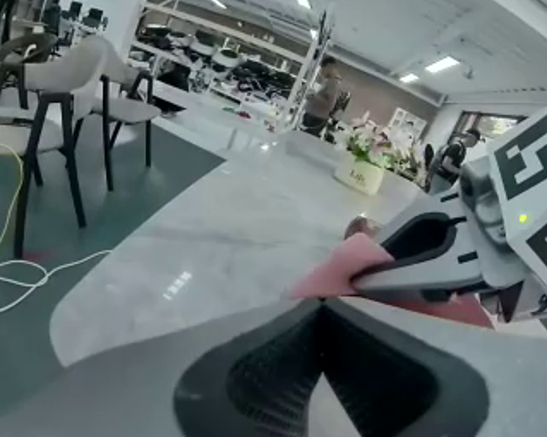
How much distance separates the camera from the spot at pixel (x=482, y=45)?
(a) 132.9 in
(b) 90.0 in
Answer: (b) 90.0 in
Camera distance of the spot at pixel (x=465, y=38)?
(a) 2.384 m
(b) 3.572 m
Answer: (a) 2.384 m
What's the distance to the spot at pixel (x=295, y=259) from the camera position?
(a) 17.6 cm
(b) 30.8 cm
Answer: (b) 30.8 cm
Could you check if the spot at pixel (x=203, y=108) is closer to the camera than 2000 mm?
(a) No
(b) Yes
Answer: (a) No
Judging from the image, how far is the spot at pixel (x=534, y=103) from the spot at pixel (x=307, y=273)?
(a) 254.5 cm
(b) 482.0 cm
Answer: (b) 482.0 cm
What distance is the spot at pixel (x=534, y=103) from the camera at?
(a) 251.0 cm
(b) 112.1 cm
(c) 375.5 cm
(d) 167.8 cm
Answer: (a) 251.0 cm
